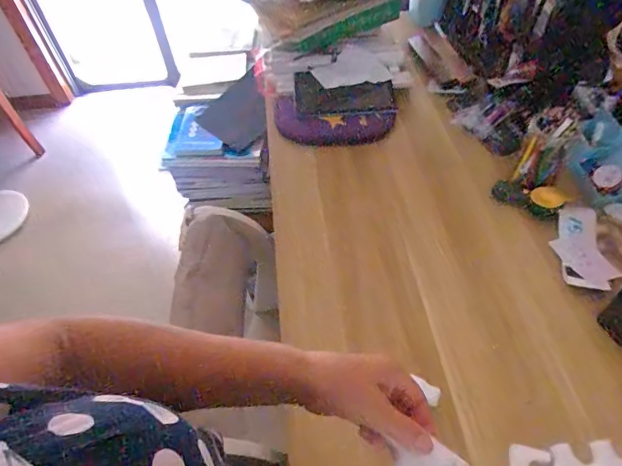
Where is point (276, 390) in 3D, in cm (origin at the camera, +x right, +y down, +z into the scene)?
(-3.1, 14.0, 38.5)

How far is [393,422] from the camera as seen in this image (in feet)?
1.236

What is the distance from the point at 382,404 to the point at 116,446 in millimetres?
224

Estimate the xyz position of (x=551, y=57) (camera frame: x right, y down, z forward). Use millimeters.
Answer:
(528, -384, 950)

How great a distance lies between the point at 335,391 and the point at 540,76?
91.0 cm

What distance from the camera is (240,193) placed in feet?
4.559

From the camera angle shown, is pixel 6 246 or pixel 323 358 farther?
pixel 6 246

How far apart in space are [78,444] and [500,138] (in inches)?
37.97

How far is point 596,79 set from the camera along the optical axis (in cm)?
90.7

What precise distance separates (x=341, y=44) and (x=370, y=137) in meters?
0.301

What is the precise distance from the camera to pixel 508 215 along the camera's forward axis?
2.779 feet

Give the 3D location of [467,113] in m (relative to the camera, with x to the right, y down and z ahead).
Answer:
(0.378, -0.290, 1.049)

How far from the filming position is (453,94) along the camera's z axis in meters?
1.107

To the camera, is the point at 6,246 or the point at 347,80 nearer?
the point at 347,80

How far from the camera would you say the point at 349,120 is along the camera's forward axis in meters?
1.035

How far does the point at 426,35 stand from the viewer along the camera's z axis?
128.4 cm

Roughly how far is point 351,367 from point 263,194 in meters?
1.049

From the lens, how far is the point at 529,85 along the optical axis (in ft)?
3.274

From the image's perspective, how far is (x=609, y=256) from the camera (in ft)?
2.473

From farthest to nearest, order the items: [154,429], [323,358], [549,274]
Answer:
[549,274] → [323,358] → [154,429]

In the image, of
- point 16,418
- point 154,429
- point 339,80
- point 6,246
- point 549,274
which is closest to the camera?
point 16,418

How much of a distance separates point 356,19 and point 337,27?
0.284 feet

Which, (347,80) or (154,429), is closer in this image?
(154,429)
